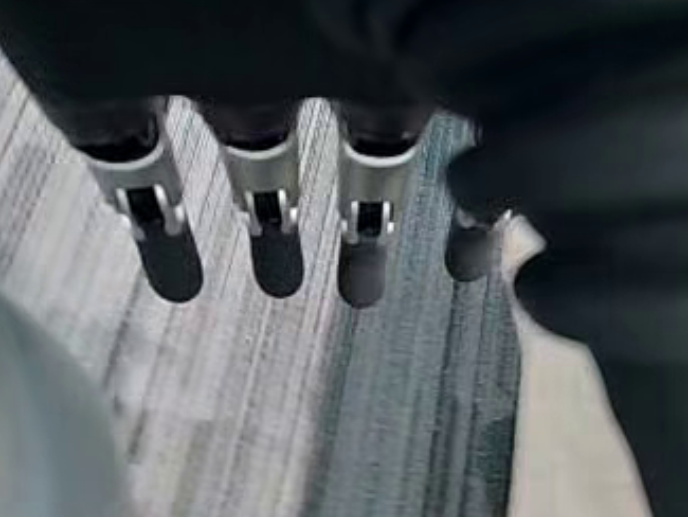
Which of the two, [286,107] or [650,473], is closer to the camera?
[650,473]

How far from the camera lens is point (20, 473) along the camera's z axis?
6.33 inches

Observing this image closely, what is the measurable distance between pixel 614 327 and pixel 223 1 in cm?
5.5

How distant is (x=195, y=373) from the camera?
1.762 feet

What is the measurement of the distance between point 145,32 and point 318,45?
2.1 centimetres

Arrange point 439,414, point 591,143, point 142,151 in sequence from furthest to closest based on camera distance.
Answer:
point 439,414
point 142,151
point 591,143

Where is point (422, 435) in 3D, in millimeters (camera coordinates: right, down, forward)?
(72, 163, 572)

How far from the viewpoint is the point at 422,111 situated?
12.4 cm

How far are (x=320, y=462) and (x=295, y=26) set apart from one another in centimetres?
49.8

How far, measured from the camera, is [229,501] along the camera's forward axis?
19.67 inches

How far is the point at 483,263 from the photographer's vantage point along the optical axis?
16.8 centimetres

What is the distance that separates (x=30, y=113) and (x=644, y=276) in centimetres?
63.3

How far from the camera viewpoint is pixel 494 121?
66 millimetres

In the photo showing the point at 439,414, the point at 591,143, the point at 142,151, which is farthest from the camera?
the point at 439,414

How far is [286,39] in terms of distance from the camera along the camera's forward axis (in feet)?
0.271

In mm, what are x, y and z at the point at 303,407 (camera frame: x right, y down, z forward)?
(-36, 132, 552)

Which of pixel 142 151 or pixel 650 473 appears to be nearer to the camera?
pixel 650 473

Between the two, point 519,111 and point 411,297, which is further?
point 411,297

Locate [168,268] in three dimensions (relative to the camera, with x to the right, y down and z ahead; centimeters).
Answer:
(-4.3, 0.3, 15.6)

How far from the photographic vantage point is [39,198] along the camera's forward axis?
563 millimetres

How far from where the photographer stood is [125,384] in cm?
51.5

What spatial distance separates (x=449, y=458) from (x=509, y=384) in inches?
3.97

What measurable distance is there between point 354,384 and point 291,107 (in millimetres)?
469
